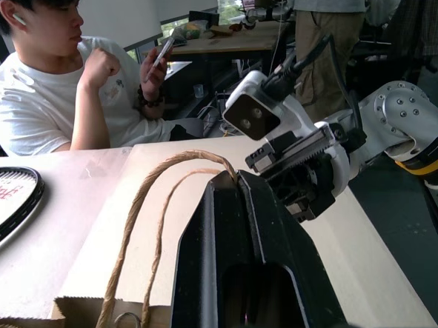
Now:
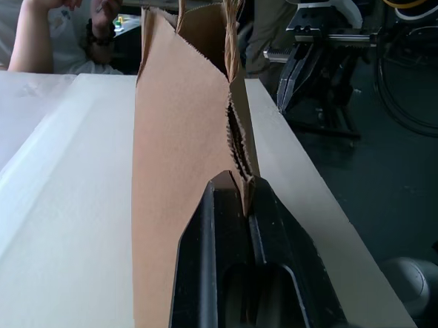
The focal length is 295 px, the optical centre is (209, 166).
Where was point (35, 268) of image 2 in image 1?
out of view
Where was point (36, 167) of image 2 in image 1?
[97, 269]
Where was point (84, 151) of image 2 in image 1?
[140, 245]
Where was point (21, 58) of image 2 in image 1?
[82, 136]
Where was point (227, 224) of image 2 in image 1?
on the gripper
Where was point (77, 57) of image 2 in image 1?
[132, 119]
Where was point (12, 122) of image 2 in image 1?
[75, 213]
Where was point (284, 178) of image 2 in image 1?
[350, 273]
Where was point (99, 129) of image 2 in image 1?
[153, 216]
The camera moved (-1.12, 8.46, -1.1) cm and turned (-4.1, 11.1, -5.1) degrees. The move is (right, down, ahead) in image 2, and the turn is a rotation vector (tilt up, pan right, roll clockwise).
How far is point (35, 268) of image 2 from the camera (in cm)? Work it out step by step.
In image 1: out of view, so can't triangulate
Depth by eye ~ 22.9 cm
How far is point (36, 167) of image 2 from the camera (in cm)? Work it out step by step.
In image 1: (97, 269)
Lens distortion: small
Without the rotation = (97, 269) rotated by (4.1, -11.1, 5.1) degrees = (20, 241)
Parallax in y = 241 - 167 = 74 px
Pixels from centre = 241 - 166 = 75 px
Depth = (focal length * move down - pixels from centre * move ahead) / parallax = (295 * 8.46 - 75 * (-1.1)) / 74 = (2495.7 - (-82.5)) / 74 = 2578.2 / 74 = 34.8 cm
